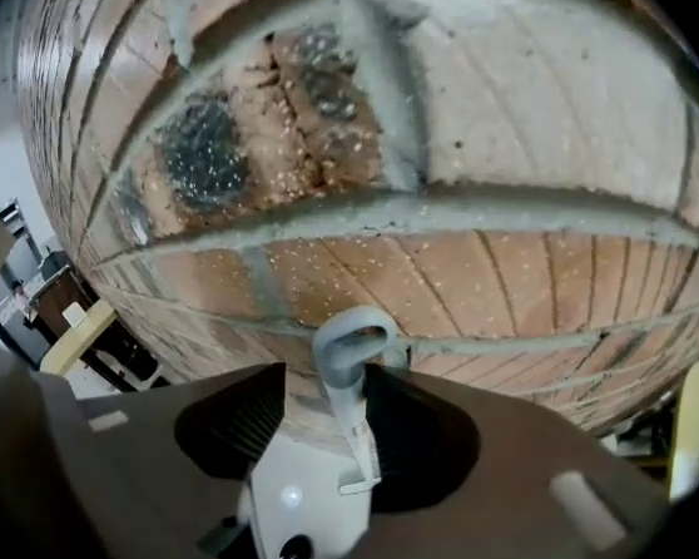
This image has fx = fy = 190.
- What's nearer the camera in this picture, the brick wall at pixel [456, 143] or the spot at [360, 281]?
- The brick wall at pixel [456, 143], it seems.
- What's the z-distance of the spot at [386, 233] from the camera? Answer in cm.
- Close to 5.4 centimeters.
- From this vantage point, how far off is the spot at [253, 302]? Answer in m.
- About 0.092 meters from the camera.
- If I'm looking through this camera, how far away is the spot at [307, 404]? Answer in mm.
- Around 206 millimeters.
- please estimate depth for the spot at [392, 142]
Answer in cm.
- Around 3.9 centimeters.
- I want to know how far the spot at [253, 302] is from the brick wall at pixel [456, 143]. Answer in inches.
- ~4.1 inches
